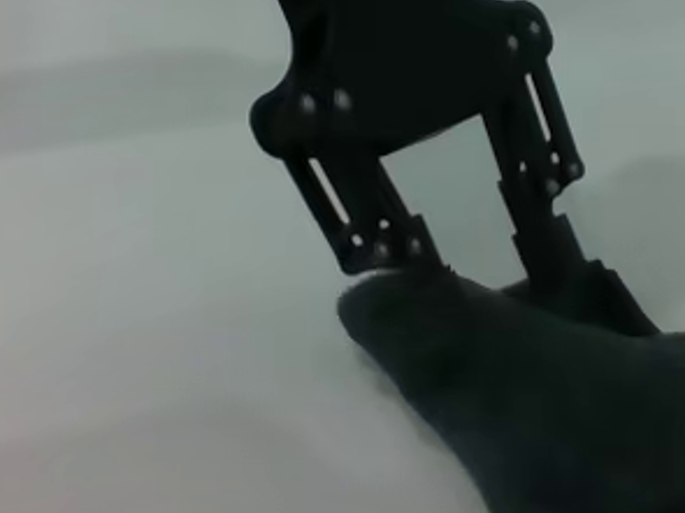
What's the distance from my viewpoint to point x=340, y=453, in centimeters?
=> Close to 42.2cm.
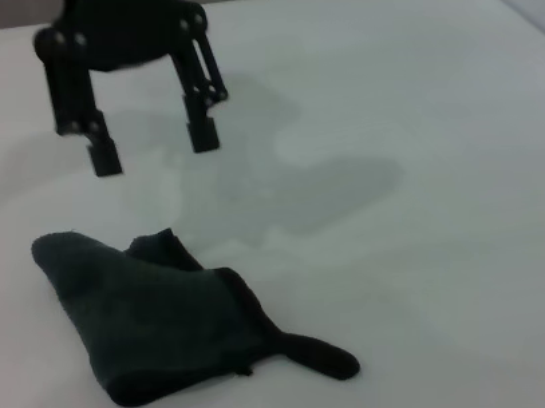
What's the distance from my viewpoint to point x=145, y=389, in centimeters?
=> Close to 41.6cm.
